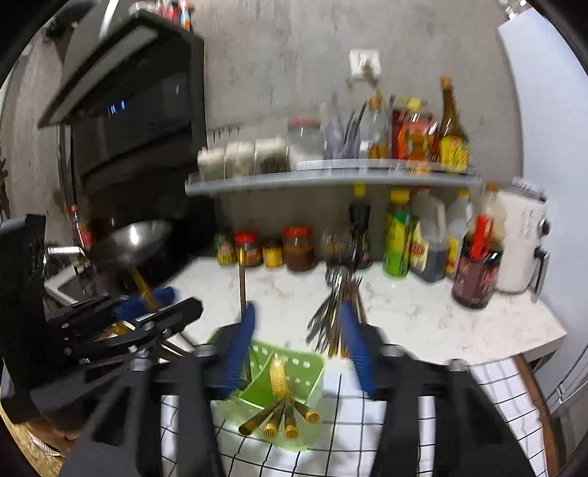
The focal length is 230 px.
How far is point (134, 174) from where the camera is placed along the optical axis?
722 mm

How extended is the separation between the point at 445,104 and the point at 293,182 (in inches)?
17.77

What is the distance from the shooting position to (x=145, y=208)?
780mm

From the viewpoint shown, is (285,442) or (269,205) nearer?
(285,442)

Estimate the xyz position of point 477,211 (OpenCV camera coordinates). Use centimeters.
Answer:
(40.0, -6.6, 37.3)

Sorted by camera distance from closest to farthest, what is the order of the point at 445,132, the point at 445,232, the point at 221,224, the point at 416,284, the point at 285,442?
the point at 285,442 < the point at 445,132 < the point at 445,232 < the point at 416,284 < the point at 221,224

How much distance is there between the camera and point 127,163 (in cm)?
70.6

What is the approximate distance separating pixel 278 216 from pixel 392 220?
1.110 feet

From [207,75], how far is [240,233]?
22.23 inches

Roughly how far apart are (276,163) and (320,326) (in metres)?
0.404

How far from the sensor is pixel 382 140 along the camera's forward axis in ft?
1.661

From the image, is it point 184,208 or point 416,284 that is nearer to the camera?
point 416,284

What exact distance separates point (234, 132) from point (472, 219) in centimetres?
69.6

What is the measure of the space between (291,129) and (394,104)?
0.915 ft

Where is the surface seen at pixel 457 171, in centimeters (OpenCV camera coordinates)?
(39.6, -16.9, 43.0)

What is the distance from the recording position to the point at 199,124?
61.7cm

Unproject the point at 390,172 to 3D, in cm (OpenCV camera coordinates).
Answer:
(22.4, -15.5, 48.1)

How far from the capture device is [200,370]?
68 millimetres

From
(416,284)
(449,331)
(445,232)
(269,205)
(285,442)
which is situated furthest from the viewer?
(269,205)

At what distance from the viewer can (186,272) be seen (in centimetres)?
72.3

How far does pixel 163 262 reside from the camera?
0.680m

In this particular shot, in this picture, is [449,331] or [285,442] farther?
[449,331]

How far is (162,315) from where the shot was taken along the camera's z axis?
128 millimetres
